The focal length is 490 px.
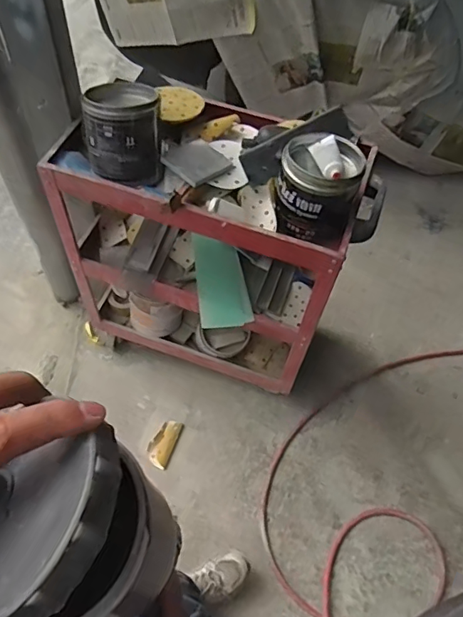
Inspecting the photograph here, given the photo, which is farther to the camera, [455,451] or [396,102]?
[396,102]

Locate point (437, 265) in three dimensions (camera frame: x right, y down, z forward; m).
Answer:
(0.767, -0.158, 1.848)

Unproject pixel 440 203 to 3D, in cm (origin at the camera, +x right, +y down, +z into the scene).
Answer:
(83.3, -41.6, 198.1)

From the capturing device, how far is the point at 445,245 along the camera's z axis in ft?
6.22

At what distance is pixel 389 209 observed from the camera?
194.3cm

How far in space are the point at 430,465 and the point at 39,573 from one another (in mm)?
1471

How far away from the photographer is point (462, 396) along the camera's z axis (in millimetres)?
1545

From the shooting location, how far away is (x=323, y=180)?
862mm

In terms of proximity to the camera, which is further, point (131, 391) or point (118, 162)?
point (131, 391)

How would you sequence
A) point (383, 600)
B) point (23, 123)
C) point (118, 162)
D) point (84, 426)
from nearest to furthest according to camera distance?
point (84, 426) < point (118, 162) < point (23, 123) < point (383, 600)

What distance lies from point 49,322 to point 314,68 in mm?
1284

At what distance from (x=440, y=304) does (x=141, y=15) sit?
1.42 metres

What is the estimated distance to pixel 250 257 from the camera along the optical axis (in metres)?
1.33

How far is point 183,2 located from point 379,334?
4.114 feet

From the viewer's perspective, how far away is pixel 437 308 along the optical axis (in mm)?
1755

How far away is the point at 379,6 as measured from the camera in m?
1.51

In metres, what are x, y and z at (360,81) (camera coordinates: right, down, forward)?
(0.448, -0.790, 1.728)

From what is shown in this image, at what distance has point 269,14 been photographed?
158.0cm

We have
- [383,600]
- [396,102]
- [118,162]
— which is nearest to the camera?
[118,162]

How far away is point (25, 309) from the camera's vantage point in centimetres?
175.2

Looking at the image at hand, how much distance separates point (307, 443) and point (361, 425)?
0.18m

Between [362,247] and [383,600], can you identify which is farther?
[362,247]

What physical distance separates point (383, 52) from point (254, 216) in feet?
3.33
